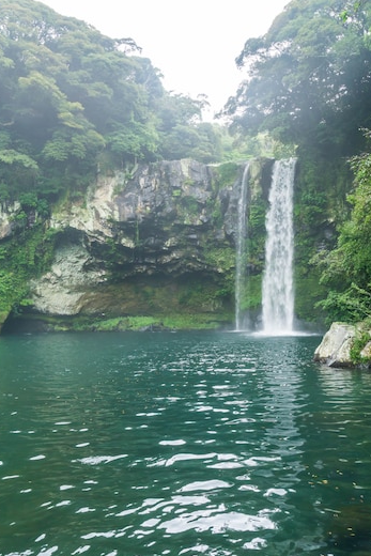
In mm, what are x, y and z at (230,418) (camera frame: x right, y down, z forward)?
(766, 2383, 7028)

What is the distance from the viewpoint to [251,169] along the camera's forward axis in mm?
30740

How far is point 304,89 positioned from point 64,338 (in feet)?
73.1

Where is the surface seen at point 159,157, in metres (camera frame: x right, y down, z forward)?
(-2.18, -10.24, 33.97)

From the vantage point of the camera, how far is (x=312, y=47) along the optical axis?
23214 millimetres

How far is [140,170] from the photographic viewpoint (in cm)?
3088

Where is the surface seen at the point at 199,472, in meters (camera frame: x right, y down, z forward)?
(0.17, 2.30, 4.96)

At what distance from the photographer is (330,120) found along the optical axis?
26.2 metres

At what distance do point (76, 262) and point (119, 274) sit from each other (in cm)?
339

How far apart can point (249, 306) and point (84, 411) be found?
2395 centimetres

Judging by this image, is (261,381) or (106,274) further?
(106,274)

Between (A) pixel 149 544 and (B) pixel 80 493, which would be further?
(B) pixel 80 493

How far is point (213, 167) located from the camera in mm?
32230

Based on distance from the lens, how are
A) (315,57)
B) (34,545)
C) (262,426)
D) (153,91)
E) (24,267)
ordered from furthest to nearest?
1. (153,91)
2. (24,267)
3. (315,57)
4. (262,426)
5. (34,545)

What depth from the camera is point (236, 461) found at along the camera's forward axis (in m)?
5.24

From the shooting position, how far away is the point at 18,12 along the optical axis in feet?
103

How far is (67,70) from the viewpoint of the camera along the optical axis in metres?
31.4

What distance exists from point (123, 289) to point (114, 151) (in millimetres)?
10935

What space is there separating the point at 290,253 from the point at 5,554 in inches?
1071

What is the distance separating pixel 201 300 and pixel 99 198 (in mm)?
11447

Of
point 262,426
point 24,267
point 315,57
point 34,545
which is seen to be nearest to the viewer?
point 34,545

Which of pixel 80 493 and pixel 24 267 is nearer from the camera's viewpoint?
pixel 80 493

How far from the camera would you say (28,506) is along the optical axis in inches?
165
